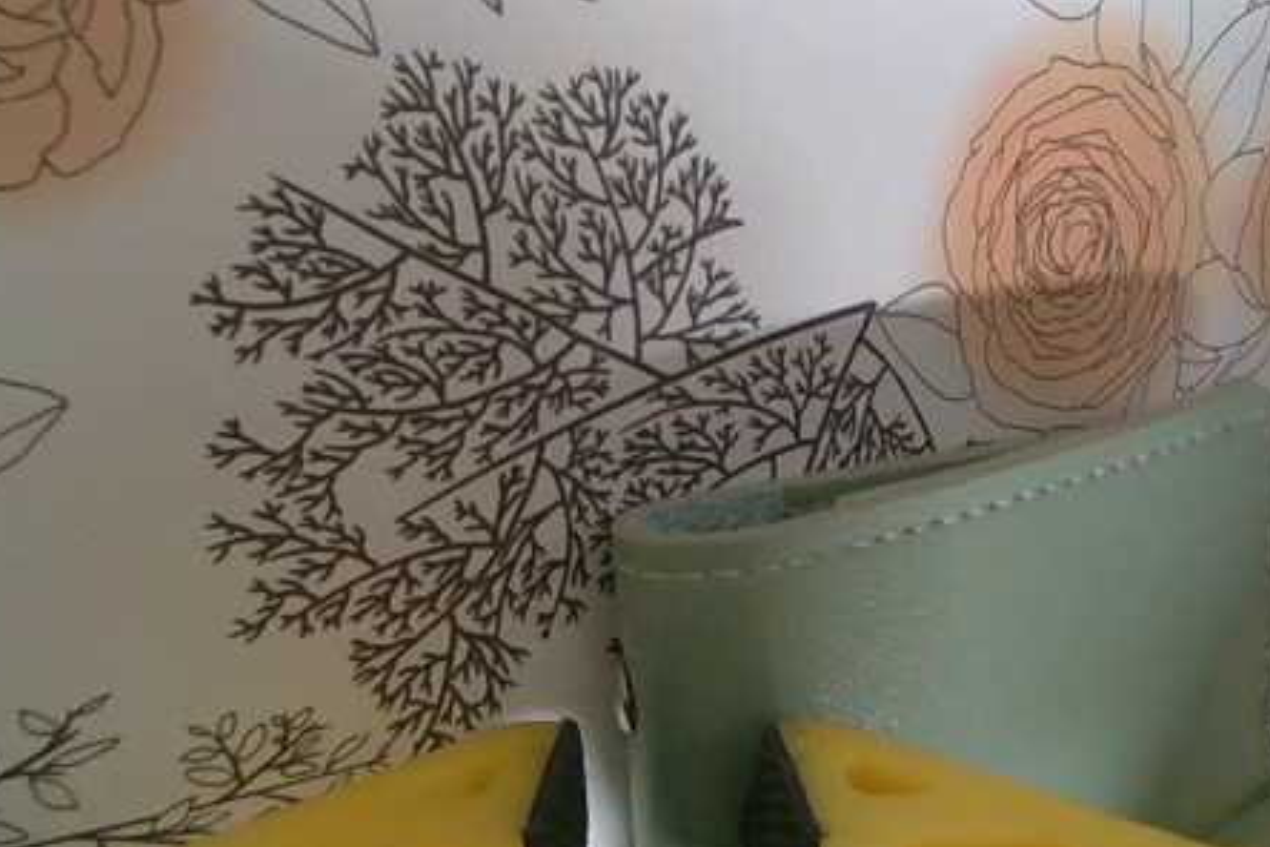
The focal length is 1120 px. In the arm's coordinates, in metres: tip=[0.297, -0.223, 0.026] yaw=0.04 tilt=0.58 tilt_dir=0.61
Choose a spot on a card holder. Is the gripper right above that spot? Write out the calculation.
Card holder: pixel (1051, 608)
Going straight down, the gripper lands at: (677, 773)
Gap right in the picture ≈ 0.035 m
Gap up in the picture ≈ 0.010 m
Picture right, in the arm's axes = (cos(yaw), sin(yaw)) = (cos(0.04), sin(0.04)) = (0.999, 0.040)
Picture up, in the arm's axes = (-sin(yaw), cos(yaw)) = (-0.040, 0.999)
Move = gap right × picture right + gap up × picture up = 0.035 × (0.999, 0.040) + 0.010 × (-0.040, 0.999) = (0.035, 0.011) m
Target = tip + move = (0.297, -0.223) + (0.035, 0.011) = (0.332, -0.212) m
Distance to move = √(0.035² + 0.011²) = 0.037 m
Lined up (within 0.02 m)? 0.037 ≥ 0.02, so no
